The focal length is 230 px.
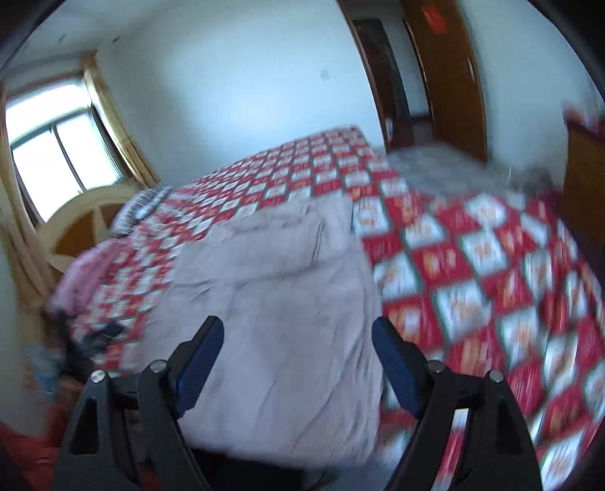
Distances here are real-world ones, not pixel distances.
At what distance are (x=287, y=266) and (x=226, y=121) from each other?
222.1 centimetres

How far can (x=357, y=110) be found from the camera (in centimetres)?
197.8

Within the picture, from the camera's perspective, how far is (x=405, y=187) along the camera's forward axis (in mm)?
574

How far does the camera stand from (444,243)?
357 millimetres

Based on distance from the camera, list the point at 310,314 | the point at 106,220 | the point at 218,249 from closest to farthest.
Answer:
1. the point at 310,314
2. the point at 218,249
3. the point at 106,220

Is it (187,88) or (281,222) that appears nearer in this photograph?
(281,222)

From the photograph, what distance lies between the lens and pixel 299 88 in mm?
1840

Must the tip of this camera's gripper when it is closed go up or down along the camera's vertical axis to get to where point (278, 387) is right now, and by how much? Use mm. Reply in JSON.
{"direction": "down", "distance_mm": 147}

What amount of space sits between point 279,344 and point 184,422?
0.752 ft

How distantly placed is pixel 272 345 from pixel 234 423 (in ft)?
0.468

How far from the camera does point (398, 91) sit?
292.2cm

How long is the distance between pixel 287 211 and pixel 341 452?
545 millimetres

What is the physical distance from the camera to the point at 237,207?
845 millimetres

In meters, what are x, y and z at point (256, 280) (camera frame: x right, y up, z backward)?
(-0.080, -0.047, -0.464)

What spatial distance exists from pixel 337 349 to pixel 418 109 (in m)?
4.524

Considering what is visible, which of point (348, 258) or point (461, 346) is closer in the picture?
point (461, 346)

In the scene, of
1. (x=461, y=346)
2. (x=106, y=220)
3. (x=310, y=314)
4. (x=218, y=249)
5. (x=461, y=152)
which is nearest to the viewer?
(x=461, y=346)

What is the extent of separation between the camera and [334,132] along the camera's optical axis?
129.0 centimetres

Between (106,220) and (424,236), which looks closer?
(424,236)

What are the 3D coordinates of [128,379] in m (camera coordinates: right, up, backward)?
(-0.064, -0.047, -0.062)

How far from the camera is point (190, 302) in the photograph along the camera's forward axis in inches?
18.78

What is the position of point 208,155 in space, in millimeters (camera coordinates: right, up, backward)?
(-953, 1106, -2241)

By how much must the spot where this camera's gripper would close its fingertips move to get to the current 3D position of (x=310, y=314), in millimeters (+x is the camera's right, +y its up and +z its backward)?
(21, -53, -228)

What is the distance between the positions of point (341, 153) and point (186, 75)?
2.055 meters

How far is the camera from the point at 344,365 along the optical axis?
0.906ft

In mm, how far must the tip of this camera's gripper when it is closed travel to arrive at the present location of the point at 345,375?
191

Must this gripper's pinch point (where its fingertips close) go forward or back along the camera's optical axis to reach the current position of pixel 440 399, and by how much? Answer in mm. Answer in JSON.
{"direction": "back", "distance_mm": 76}
